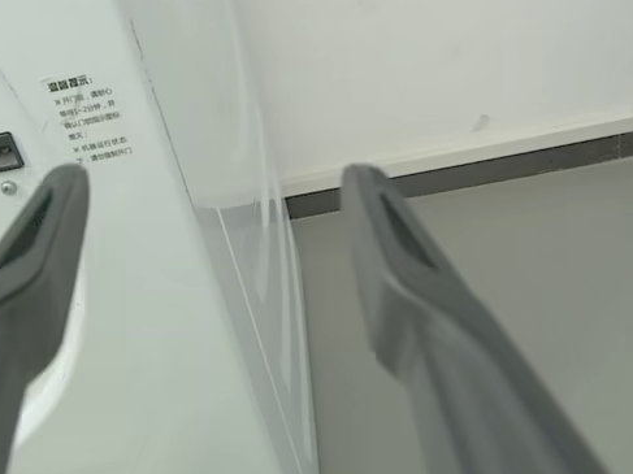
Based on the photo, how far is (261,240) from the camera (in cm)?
59.2

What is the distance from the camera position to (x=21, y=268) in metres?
0.082

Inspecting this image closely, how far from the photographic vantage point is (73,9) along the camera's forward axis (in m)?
0.266

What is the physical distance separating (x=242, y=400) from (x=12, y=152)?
0.212 m

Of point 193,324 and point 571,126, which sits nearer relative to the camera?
point 193,324

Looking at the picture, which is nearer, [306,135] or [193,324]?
[193,324]

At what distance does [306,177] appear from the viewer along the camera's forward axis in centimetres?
102.8

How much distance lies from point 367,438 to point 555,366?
0.713 feet

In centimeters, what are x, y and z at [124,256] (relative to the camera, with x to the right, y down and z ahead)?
(-10.6, 1.1, 35.0)

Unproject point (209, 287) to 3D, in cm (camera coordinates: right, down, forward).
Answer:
(-6.1, 2.8, 36.8)

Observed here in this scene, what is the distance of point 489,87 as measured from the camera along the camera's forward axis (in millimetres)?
954

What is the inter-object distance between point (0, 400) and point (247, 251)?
42.5 centimetres

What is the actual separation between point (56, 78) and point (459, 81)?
0.752 metres

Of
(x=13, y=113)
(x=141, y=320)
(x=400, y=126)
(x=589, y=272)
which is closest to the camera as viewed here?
(x=13, y=113)

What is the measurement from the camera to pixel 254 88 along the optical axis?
2.589 ft

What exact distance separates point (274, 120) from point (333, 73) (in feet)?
0.370

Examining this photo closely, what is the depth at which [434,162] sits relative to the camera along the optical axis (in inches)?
39.63

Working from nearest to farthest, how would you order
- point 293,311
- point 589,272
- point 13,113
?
point 13,113 < point 293,311 < point 589,272

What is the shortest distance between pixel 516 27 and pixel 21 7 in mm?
780

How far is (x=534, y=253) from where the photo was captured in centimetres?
91.0

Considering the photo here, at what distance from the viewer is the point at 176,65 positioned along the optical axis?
1.173 ft

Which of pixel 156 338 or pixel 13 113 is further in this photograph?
pixel 156 338

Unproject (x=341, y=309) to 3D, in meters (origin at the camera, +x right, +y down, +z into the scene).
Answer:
(0.029, 0.093, 0.891)
